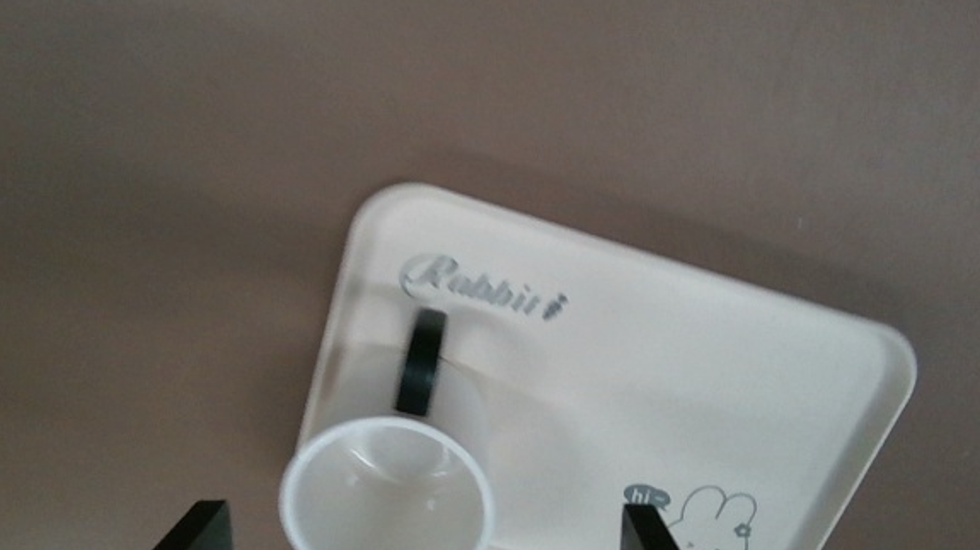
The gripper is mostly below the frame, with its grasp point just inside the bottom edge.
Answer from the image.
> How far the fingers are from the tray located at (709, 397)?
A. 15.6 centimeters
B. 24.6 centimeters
B.
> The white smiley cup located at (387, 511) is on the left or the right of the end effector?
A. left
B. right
A.
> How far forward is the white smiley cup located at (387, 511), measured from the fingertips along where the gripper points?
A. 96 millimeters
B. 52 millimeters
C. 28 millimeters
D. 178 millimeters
D.
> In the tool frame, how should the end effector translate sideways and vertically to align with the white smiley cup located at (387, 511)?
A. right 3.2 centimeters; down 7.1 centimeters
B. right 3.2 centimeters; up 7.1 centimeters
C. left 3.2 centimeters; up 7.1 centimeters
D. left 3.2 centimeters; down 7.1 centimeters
D.
